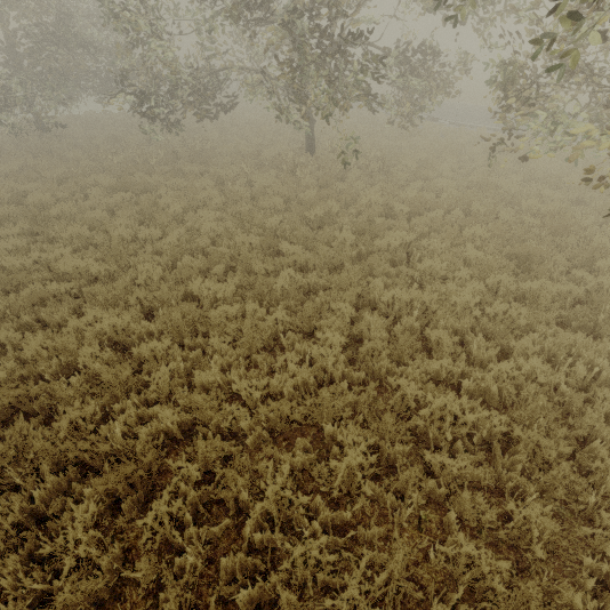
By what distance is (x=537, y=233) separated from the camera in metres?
9.23

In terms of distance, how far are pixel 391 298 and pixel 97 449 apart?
5.06 metres

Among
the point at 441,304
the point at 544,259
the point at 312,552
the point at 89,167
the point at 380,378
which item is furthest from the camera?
the point at 89,167

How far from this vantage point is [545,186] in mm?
11244

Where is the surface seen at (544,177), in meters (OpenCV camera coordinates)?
(8.17, -4.33, 12.16)

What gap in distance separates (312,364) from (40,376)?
425 centimetres

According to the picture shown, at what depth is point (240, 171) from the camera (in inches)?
559

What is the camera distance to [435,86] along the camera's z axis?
1385 cm

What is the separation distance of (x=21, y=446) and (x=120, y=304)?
2970mm

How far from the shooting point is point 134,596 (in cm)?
356

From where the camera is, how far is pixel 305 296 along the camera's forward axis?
7721 mm

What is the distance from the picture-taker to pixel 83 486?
14.8 ft

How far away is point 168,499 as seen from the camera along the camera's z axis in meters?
3.93

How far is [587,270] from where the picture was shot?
791cm

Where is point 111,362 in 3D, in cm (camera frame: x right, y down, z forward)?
(-281, 84, 545)

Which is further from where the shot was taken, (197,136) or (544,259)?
(197,136)

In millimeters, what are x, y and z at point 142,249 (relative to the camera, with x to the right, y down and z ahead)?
(-3907, -1330, 9062)

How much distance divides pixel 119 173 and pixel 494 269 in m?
14.3

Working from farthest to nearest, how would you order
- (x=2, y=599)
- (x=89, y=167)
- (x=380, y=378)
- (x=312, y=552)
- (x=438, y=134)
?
(x=438, y=134), (x=89, y=167), (x=380, y=378), (x=2, y=599), (x=312, y=552)

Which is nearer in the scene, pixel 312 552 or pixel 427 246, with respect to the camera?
pixel 312 552

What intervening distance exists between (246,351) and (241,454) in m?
1.93

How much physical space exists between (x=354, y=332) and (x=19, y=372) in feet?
17.4
